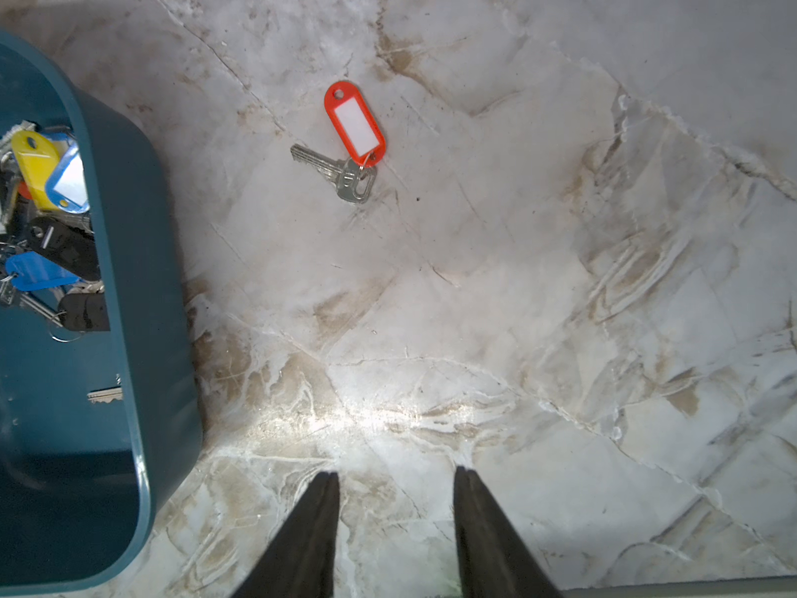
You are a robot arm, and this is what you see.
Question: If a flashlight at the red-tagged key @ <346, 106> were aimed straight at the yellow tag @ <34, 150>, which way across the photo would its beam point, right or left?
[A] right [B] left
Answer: B

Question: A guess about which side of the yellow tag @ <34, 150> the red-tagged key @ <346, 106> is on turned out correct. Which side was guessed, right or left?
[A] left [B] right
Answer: B

